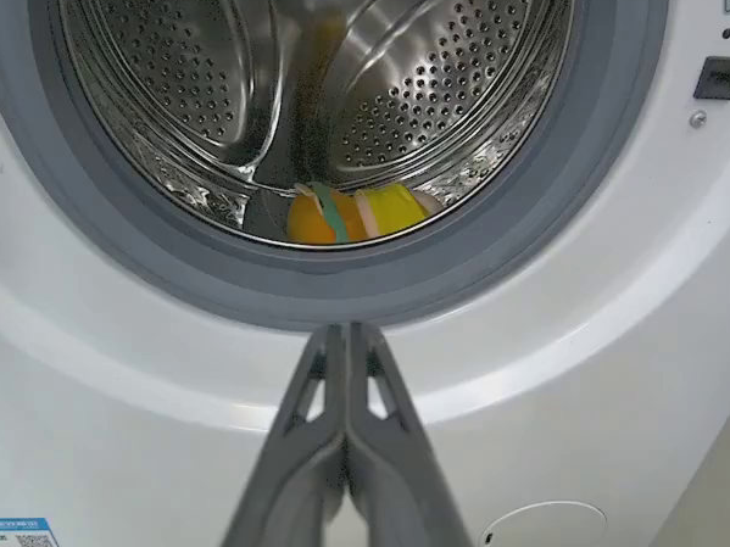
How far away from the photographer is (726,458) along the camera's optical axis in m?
0.718

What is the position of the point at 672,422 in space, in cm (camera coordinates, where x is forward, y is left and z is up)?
(44.7, -23.1, -11.3)

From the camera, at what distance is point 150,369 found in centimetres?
40.7

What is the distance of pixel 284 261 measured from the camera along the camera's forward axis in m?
0.446

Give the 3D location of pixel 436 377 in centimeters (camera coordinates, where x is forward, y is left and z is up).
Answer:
(42.7, -4.9, -7.5)

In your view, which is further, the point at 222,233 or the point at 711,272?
the point at 222,233

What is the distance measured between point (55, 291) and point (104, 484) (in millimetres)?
167

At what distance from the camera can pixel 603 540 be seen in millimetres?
537

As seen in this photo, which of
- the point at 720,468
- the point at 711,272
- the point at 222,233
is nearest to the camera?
the point at 711,272

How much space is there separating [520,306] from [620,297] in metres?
0.065

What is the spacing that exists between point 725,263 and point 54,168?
397 millimetres

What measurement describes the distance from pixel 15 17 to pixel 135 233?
0.405 feet

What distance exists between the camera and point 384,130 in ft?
1.408

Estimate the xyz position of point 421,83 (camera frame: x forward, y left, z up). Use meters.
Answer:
(0.409, -0.036, 0.127)

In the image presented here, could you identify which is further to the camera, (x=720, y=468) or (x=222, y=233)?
(x=720, y=468)

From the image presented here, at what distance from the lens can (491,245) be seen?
37.4 centimetres

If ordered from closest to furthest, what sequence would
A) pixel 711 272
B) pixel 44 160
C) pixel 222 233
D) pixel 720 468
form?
pixel 44 160 < pixel 711 272 < pixel 222 233 < pixel 720 468

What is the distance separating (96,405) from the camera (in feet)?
1.303

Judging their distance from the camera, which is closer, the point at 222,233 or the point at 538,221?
the point at 538,221

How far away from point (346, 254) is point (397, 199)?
0.056m

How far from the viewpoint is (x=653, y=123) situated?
337 millimetres

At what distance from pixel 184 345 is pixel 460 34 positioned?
0.890 ft

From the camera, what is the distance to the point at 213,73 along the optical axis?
0.399 metres
